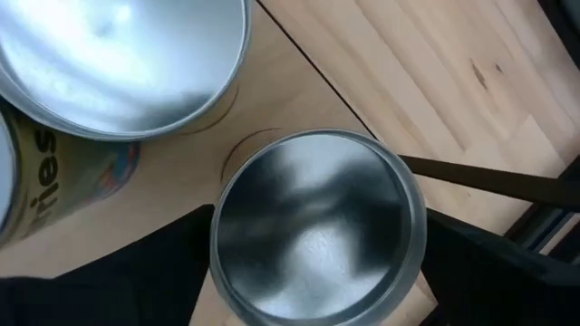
the green can horizontal offset from tool tip	7.7 cm left
left/right shift for the shiny round lid at pixel (121,64)	5.3 cm left
wrist image vertical delta from the gripper's centerline to the shiny round lid at pixel (121,64)	5.4 cm up
